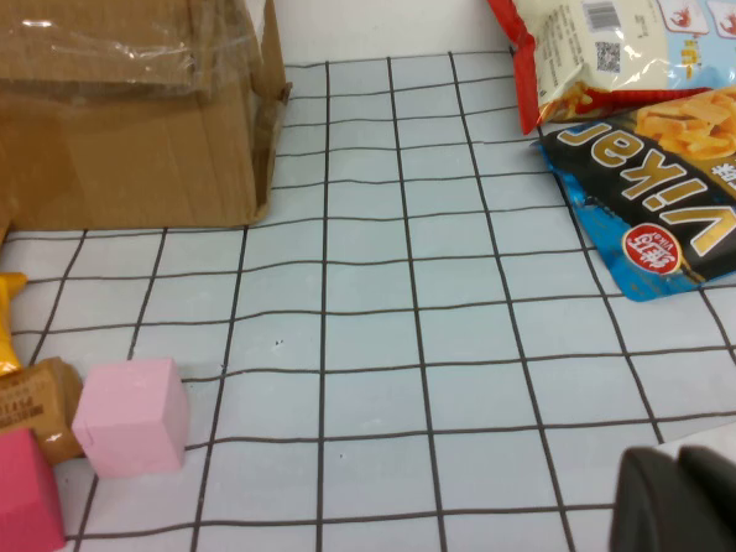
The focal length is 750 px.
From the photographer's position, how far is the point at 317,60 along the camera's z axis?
61.0 cm

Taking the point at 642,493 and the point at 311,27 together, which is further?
the point at 311,27

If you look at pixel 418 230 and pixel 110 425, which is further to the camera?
pixel 418 230

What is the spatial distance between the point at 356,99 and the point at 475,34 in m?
0.117

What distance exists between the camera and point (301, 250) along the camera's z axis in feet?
1.440

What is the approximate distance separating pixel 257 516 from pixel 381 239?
0.189 metres

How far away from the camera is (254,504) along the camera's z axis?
0.315m

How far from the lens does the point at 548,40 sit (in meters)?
0.498

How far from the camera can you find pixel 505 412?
1.137 feet

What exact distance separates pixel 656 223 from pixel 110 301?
30.0cm

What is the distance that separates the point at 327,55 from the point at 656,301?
0.338m

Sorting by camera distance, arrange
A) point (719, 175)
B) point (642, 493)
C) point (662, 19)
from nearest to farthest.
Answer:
point (642, 493)
point (719, 175)
point (662, 19)

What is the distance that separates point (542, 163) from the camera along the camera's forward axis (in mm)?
497

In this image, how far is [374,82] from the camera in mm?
585

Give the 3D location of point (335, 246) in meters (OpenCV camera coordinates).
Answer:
(-0.019, -0.017, 0.440)

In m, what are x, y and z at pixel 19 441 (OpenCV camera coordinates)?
(-0.139, 0.066, 0.300)

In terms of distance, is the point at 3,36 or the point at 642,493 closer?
the point at 642,493

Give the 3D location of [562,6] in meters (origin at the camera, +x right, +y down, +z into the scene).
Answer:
(0.127, -0.176, 0.499)

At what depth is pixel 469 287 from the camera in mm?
411

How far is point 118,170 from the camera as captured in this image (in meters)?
0.425

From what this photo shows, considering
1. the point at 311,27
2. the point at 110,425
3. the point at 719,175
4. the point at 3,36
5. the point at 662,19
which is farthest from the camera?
the point at 311,27

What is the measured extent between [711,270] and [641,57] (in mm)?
153

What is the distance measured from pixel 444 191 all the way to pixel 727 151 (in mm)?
164
